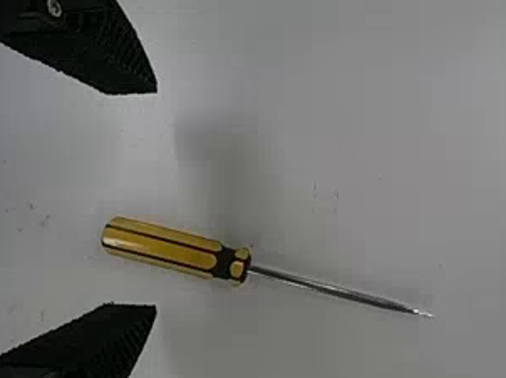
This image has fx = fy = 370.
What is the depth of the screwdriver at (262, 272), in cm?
20.0
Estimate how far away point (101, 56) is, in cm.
16.2
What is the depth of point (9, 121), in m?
0.212
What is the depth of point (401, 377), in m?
0.199
